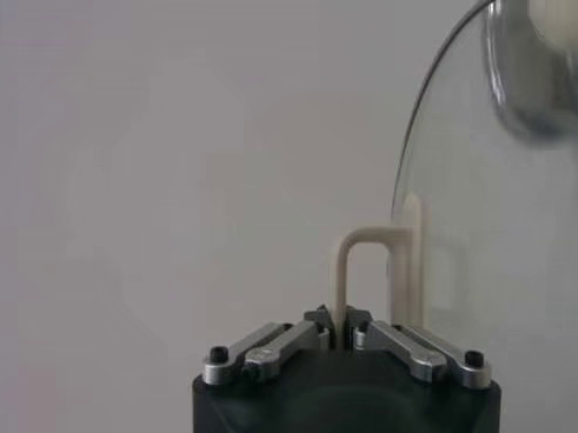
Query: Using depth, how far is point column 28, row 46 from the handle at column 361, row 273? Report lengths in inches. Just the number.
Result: 23.6
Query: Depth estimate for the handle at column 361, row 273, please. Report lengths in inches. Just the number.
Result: 21.3
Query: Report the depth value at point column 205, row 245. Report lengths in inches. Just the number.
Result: 22.9
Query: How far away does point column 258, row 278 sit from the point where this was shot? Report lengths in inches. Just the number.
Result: 22.4
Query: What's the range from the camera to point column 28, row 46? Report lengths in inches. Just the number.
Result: 24.1
